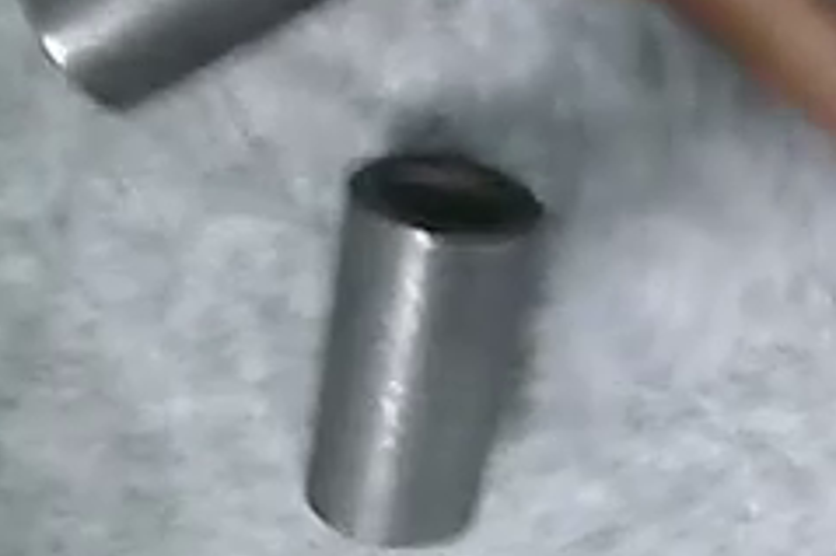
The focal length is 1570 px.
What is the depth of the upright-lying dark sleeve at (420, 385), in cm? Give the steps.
Actual span ≈ 3.8 cm
Opposite edges: (396, 545), (455, 155)
Span in the image = √((455 - 396)² + (545 - 155)²) = 394 px
Depth = focal length × actual span / span in the image = 1570 × 3.8 / 394 = 15.1 cm
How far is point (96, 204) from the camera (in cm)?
15.2
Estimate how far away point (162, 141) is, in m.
0.149
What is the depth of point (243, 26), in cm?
12.7
